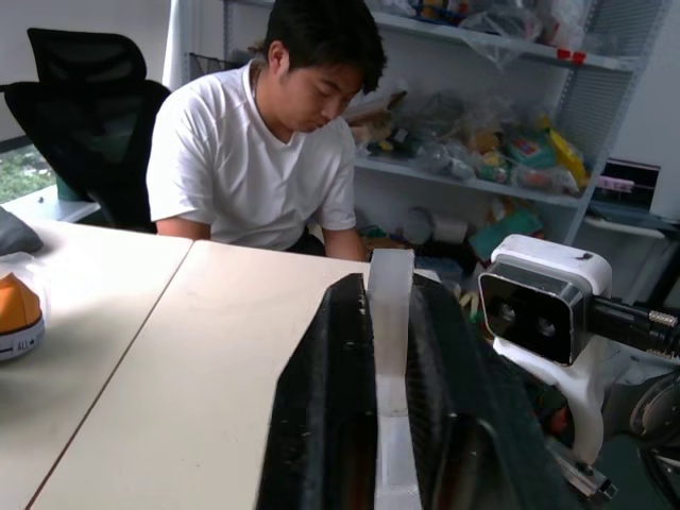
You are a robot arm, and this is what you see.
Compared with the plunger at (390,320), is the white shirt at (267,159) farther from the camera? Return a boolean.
True
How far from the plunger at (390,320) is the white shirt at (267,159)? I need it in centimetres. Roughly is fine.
Estimated: 83 cm.
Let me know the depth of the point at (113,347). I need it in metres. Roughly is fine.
The camera is 0.40 m from the point at (113,347).
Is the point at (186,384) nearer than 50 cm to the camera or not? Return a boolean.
True
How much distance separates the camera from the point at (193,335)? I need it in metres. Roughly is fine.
I'd say 0.45 m.
